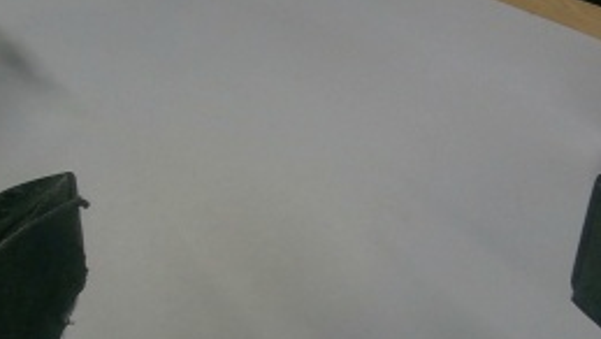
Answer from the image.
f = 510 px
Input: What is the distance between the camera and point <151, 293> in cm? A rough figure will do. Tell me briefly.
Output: Point <151, 293> sits 23 cm from the camera.
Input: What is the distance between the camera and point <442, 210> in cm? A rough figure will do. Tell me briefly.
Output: The picture puts point <442, 210> at a depth of 27 cm.
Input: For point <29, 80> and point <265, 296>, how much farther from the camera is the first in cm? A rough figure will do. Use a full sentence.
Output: From the camera, point <29, 80> is more distant than point <265, 296> by 12 cm.
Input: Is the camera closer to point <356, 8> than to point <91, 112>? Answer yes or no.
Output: No
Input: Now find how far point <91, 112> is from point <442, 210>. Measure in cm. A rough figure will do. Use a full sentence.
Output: In the real scene, point <442, 210> and point <91, 112> are separated by 23 cm, point to point.
